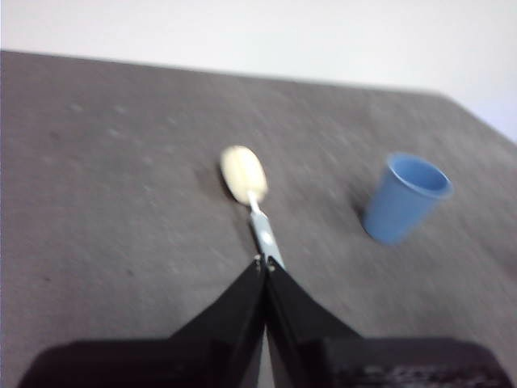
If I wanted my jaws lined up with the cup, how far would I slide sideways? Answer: 172 millimetres to the right
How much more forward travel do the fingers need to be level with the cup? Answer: around 307 millimetres
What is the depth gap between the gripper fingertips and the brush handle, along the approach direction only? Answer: around 281 millimetres
